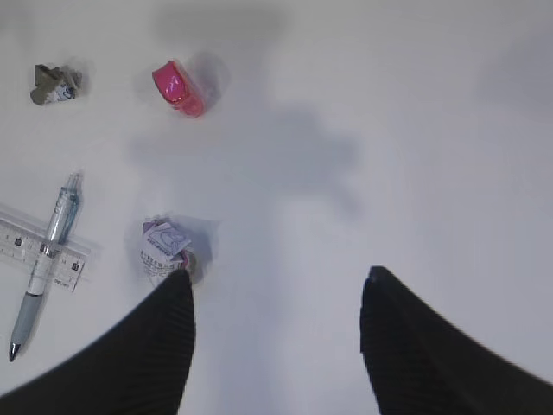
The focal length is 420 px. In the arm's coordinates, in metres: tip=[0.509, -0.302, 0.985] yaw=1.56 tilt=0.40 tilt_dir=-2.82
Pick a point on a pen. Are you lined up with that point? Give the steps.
Pen: pixel (66, 207)
Spot straight below the gripper: (304, 211)
Error right in the image ≈ -0.182 m
Error up in the image ≈ 0.003 m
Image right, in the arm's axes = (cos(yaw), sin(yaw)) = (cos(1.56), sin(1.56)) = (0.011, 1.000)
Image up, in the arm's axes = (-sin(yaw), cos(yaw)) = (-1.000, 0.011)
Move = error right × image right + error up × image up = -0.182 × (0.011, 1.000) + 0.003 × (-1.000, 0.011) = (-0.005, -0.182) m
Goal = tip + move = (0.509, -0.302) + (-0.005, -0.182) = (0.504, -0.484) m
Length of the move = √((-0.005)² + (-0.182)²) = 0.182 m
Lined up (within 0.02 m)? 0.182 ≥ 0.02, so no
